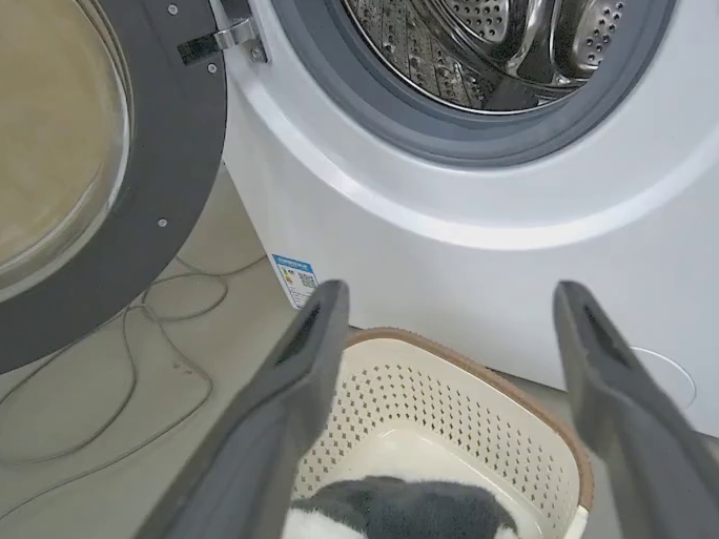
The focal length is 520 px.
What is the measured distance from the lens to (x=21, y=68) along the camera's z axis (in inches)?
17.02

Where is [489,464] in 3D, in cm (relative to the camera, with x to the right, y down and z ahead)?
(14.3, 21.6, 55.9)

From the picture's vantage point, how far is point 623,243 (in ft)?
1.36

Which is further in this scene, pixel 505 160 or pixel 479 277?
pixel 479 277

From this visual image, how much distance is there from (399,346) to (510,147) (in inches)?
9.64

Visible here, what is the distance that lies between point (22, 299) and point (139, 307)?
1.632ft

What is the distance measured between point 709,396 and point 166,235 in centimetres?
56.5

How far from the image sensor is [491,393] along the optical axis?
50.3cm

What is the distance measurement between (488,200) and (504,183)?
28 millimetres

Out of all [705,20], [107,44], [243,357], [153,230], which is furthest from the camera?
[243,357]

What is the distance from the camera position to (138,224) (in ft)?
1.72

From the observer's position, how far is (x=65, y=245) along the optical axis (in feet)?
1.62

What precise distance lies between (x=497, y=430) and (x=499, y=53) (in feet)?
1.87

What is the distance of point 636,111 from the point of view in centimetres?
35.8

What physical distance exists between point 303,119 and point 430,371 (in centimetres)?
30.3

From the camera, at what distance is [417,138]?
0.50 metres

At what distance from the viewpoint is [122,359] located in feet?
2.91

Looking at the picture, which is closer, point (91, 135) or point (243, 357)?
point (91, 135)

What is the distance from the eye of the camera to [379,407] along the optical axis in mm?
626

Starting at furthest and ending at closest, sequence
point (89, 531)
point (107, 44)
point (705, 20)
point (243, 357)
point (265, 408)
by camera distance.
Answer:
point (243, 357) > point (89, 531) > point (107, 44) > point (705, 20) > point (265, 408)

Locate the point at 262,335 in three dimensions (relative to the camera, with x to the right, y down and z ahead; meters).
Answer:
(-0.149, 0.103, 0.845)

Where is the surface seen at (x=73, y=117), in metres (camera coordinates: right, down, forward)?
(-0.233, -0.126, 0.460)
